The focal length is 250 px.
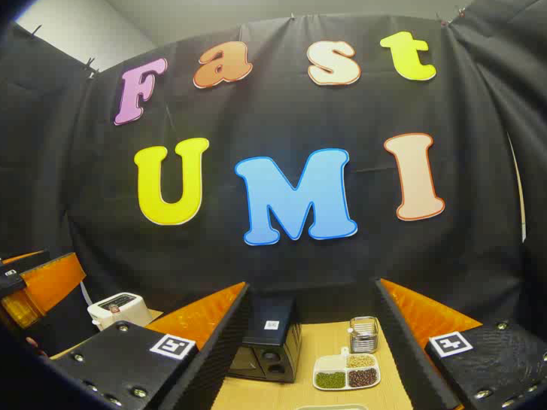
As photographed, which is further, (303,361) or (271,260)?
(271,260)

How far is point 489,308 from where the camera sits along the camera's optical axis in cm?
55.8

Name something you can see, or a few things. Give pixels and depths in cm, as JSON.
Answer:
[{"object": "small ribbed metal cup", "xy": [363, 333], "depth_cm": 52.2}]

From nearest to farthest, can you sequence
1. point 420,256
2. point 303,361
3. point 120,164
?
1. point 303,361
2. point 420,256
3. point 120,164

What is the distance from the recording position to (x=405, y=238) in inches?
26.46

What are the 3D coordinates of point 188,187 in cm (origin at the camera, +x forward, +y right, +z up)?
(77.0, -28.6, 6.0)

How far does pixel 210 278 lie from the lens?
0.778 meters

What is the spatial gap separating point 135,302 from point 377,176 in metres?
0.935

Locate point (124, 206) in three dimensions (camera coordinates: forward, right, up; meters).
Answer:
(0.818, -0.591, -0.021)

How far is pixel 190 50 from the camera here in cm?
80.2

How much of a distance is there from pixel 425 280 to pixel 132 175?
113.3 cm

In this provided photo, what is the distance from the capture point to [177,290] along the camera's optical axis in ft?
2.614

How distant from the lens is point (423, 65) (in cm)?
66.1

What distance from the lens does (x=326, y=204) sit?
714mm

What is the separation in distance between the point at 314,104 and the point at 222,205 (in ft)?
1.574

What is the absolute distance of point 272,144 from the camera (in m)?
0.741

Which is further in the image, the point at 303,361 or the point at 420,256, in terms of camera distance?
the point at 420,256

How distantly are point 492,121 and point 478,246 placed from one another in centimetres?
54.5
